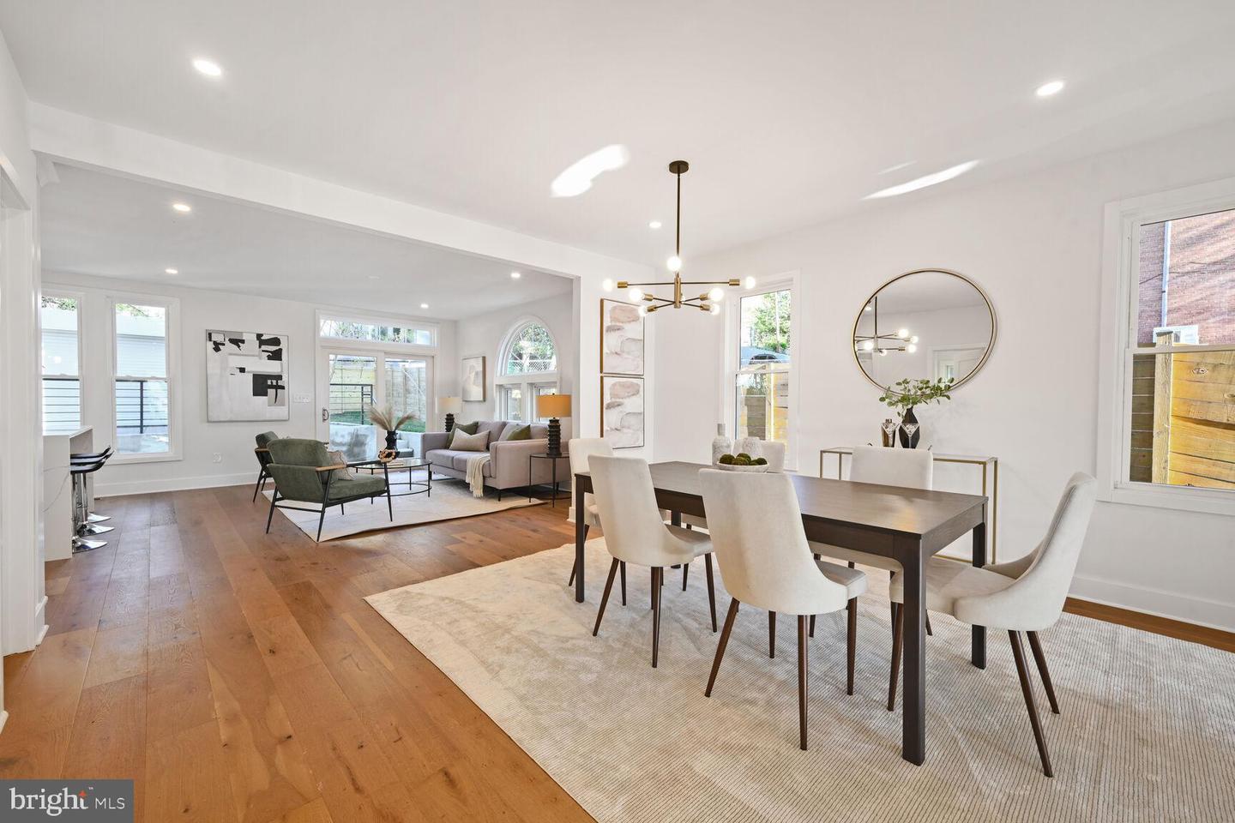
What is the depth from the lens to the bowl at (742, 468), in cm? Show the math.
Edges: (713, 467), (769, 468)
Real span across the view ≈ 30.8 cm
Span in the image = √((769 - 713)² + (468 - 467)²) = 56 px
Focal length ≈ 480 px
Depth = focal length × real span / span in the image = 480 × 30.8 / 56 = 264.0 cm
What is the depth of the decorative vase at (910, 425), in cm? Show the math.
Edges: (909, 407), (909, 448)
Real span across the view ≈ 28.8 cm
Span in the image = 448 - 407 = 41 px
Depth = focal length × real span / span in the image = 480 × 28.8 / 41 = 337.2 cm
